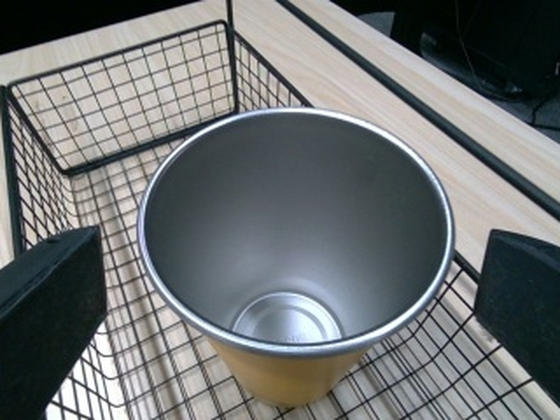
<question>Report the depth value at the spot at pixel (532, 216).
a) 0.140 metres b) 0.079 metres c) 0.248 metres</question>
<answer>c) 0.248 metres</answer>
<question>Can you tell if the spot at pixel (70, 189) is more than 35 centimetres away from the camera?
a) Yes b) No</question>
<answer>b) No</answer>
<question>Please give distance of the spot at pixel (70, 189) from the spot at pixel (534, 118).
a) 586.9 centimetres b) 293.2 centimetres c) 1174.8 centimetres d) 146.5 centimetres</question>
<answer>d) 146.5 centimetres</answer>
